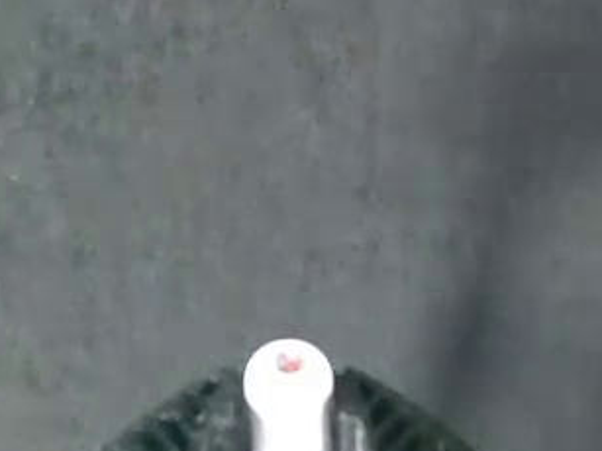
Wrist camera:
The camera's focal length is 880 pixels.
Work out how far pixel [77, 350] is from the camera's viewpoint. Give it in centimetres. No need to be exact. Reply in plain English.
From the lens, pixel [77, 350] is about 19 cm away.
Please tell me the depth of pixel [528, 253] as seen from the camera. Give it in centimetres. No need to be exact. Reply in plain English.
From the viewpoint of this photo, pixel [528, 253] is 16 cm away.
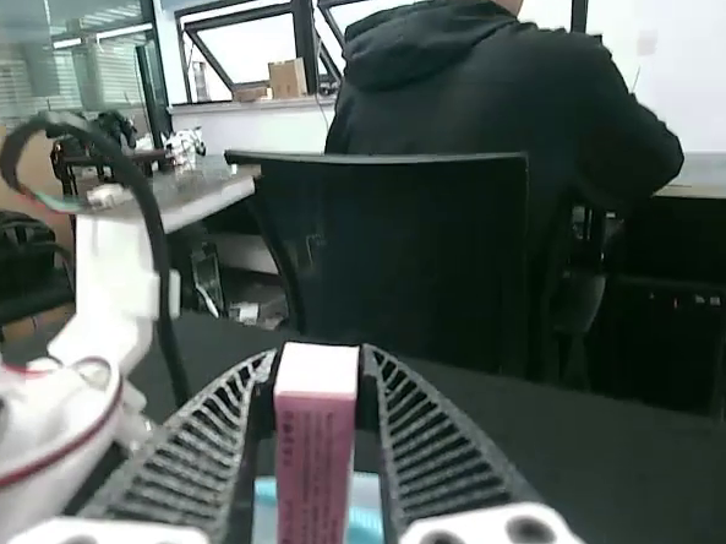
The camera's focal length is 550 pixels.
Work out how far pixel [676, 325] is from the camera's viewpoint. Give it in centimetres. No need to be exact. Reply in plain English.
From the lens, pixel [676, 325] is about 151 cm away.
Please tell me the depth of pixel [230, 115] as seen from the camera. Give it in centimetres. No need to be exact. Reply in plain English.
From the viewpoint of this photo, pixel [230, 115] is 272 cm away.
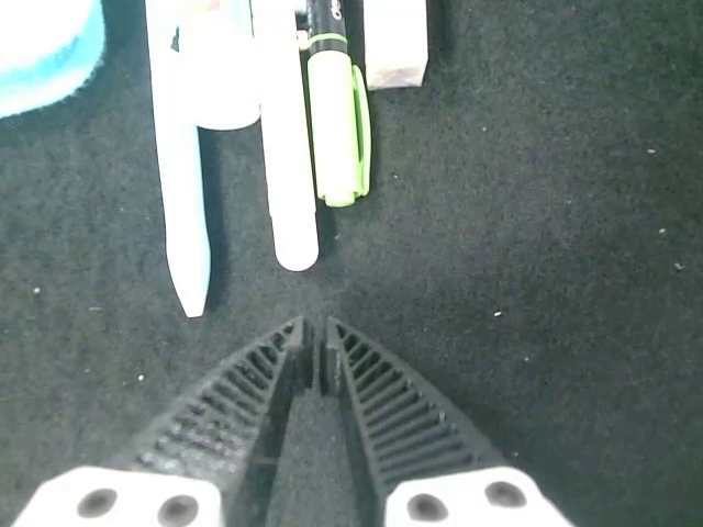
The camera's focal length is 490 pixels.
Work out how far pixel [280, 217] is from the camera's viewpoint. Give it in centimetres. No need to be exact. Reply in plain English.
From the lens, pixel [280, 217] is about 14 cm away.
Please tell me the depth of pixel [644, 115] as seen from the camera. Give it in centimetres. No need to be exact. Reply in plain English.
From the viewpoint of this photo, pixel [644, 115] is 14 cm away.
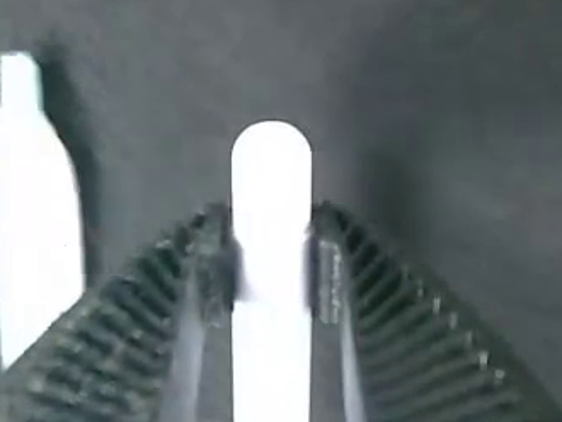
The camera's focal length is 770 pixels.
Work out how far pixel [0, 199] is from the camera's viewpoint. Give it in centimetres. No need to be exact. Reply in plain English.
From the lens, pixel [0, 199] is about 15 cm away.
Please tell me the depth of pixel [169, 119] as seen from the camera. Give it in centimetres. No need to be exact. Reply in plain English.
From the viewpoint of this photo, pixel [169, 119] is 15 cm away.
